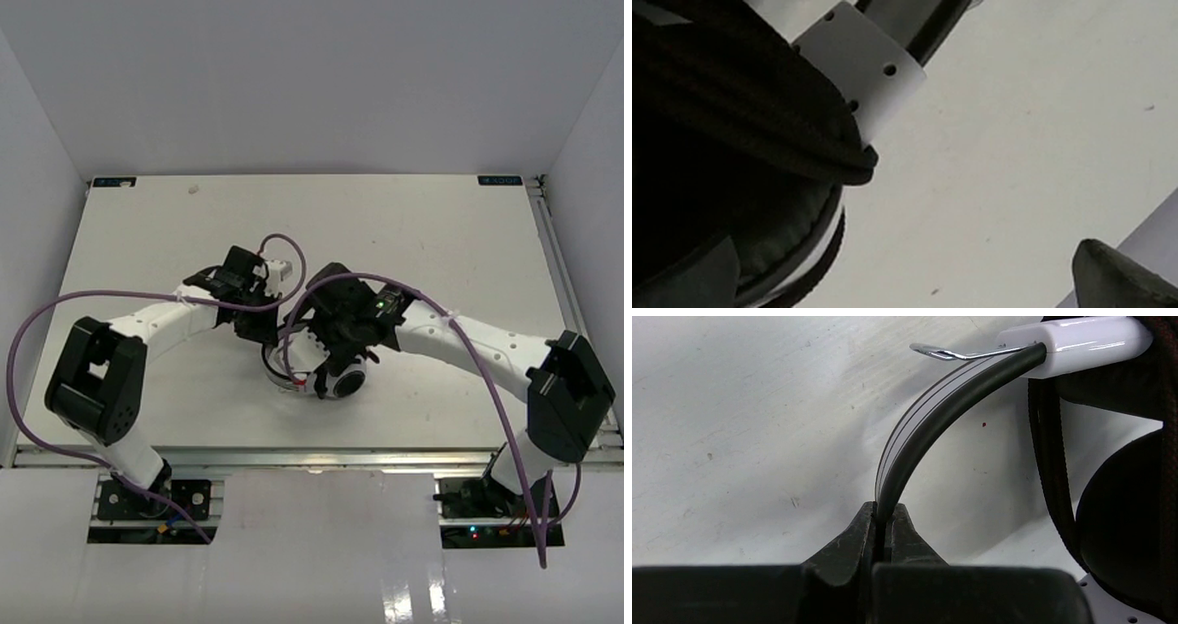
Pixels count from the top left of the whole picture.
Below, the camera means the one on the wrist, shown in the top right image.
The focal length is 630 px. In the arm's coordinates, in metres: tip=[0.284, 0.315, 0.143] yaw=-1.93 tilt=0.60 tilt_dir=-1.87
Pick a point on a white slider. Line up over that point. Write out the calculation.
White slider: pixel (864, 64)
Spot straight below the gripper: (839, 172)
Gap right in the image ~ 0.028 m
Gap up in the image ~ 0.002 m
Image right, in the arm's axes = (cos(yaw), sin(yaw)) = (cos(-1.93), sin(-1.93)) = (-0.352, -0.936)
Image up, in the arm's axes = (-sin(yaw), cos(yaw)) = (0.936, -0.352)
Move = gap right * image right + gap up * image up = 0.028 * (-0.352, -0.936) + 0.002 * (0.936, -0.352) = (-0.008, -0.027) m
Goal = tip + move = (0.284, 0.315) + (-0.008, -0.027) = (0.276, 0.288) m
Distance to move = sqrt((-0.008)**2 + (-0.027)**2) = 0.028 m
Already lined up (within 0.02 m)? 0.028 >= 0.02, so no
